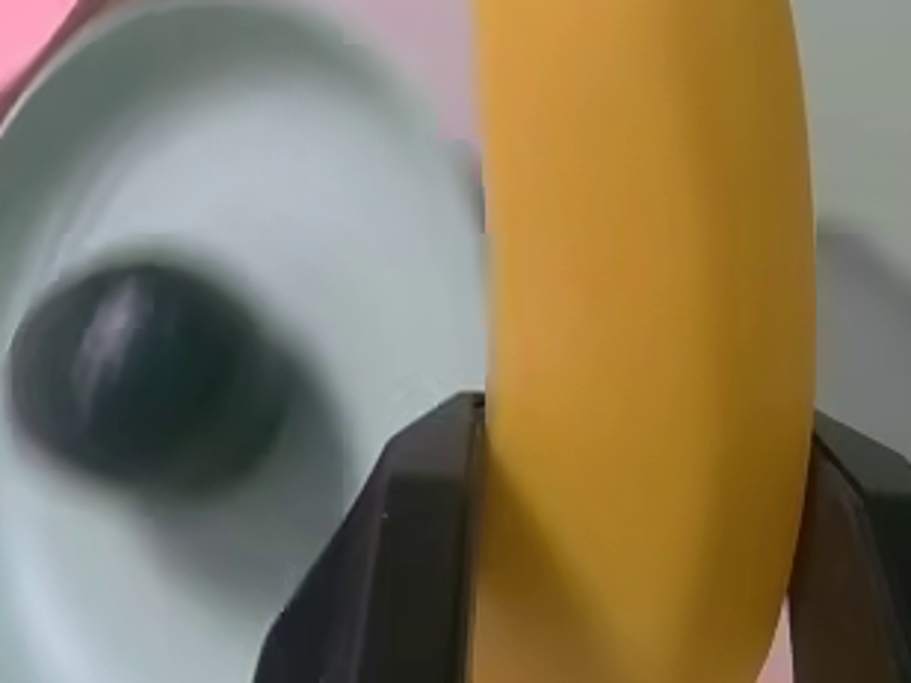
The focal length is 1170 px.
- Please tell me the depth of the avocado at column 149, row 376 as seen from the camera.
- I'd estimate 9.1 in.
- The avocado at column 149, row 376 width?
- Close to 2.2 in.
